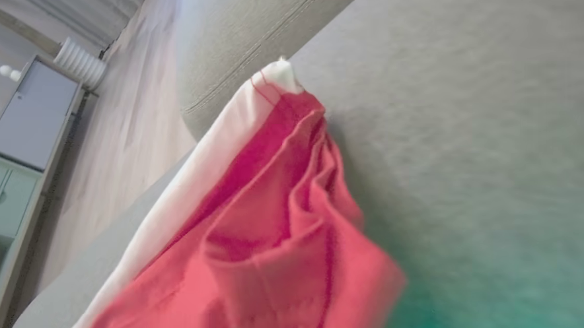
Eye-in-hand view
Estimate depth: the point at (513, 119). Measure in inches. 3.9 inches
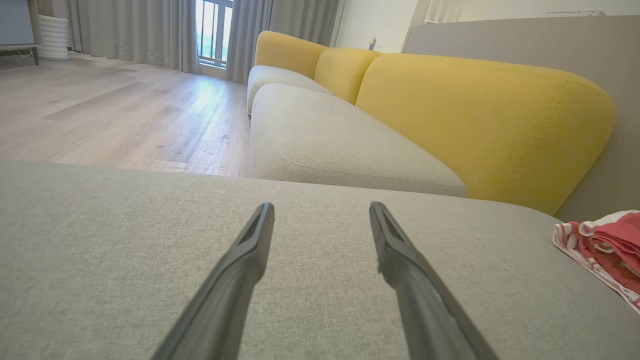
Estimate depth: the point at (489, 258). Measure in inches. 10.4 inches
